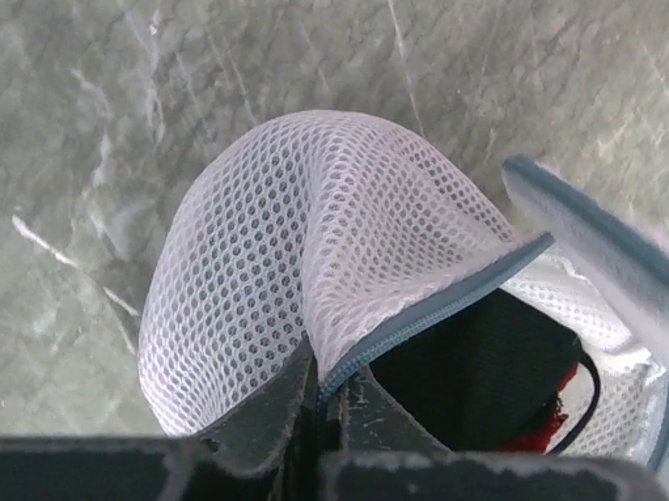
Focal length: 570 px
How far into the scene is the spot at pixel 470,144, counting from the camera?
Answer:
roughly 279mm
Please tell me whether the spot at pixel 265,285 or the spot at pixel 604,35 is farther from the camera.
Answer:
the spot at pixel 604,35
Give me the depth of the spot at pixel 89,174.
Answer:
roughly 211mm
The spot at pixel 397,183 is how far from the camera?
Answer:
roughly 181mm
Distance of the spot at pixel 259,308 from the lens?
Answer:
roughly 167mm
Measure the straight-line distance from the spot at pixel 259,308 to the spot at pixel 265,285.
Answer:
roughly 7mm
